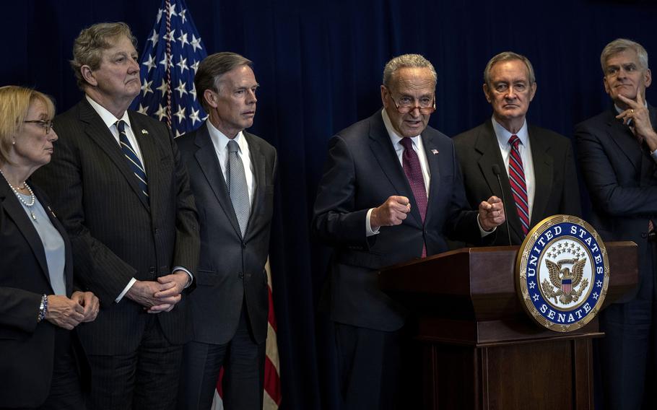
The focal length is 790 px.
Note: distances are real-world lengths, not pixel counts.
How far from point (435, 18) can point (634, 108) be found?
53.7 inches

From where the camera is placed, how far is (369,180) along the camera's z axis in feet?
10.5

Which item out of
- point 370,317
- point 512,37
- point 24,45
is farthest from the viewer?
point 512,37

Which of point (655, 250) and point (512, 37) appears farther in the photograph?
point (512, 37)

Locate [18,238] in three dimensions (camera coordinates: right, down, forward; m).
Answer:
(-0.99, 0.11, 2.53)

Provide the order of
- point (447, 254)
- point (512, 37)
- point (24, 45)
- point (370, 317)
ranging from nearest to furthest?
1. point (447, 254)
2. point (370, 317)
3. point (24, 45)
4. point (512, 37)

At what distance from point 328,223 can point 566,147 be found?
56.1 inches

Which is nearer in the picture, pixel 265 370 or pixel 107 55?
pixel 107 55

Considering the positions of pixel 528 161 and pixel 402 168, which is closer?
pixel 402 168

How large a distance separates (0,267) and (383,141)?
1540 millimetres

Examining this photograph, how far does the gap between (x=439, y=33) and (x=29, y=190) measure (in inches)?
113

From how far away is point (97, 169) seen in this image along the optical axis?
2.89 m

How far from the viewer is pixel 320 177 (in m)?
4.38

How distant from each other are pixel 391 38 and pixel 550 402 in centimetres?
257

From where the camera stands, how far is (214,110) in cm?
347

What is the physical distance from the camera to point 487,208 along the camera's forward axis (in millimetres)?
3006

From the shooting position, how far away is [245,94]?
136 inches

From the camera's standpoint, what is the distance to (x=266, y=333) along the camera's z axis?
335 cm

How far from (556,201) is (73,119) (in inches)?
86.1

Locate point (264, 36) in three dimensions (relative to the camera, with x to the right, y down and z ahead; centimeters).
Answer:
(-35, -91, 428)

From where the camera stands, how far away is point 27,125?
2.67 meters

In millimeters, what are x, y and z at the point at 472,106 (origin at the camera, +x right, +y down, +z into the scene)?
(879, -601, 4828)

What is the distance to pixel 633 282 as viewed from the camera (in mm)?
2764
